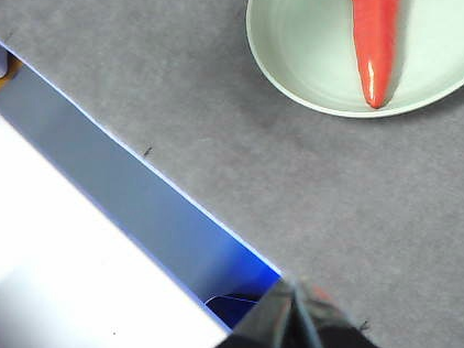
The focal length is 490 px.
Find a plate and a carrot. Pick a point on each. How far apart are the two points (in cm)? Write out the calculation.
Plate: pixel (297, 35), depth ≈ 40.0 cm
Carrot: pixel (374, 8), depth ≈ 34.9 cm
Difference in the image plane ≈ 5.4 cm
Depth difference = 40.0 - 34.9 = 5.1 cm
Distance = √(difference in the image plane² + depth difference²) = √(5.4² + 5.1²) = 7.4 cm
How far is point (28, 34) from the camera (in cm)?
48.0
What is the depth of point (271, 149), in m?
0.37
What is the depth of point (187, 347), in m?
0.33
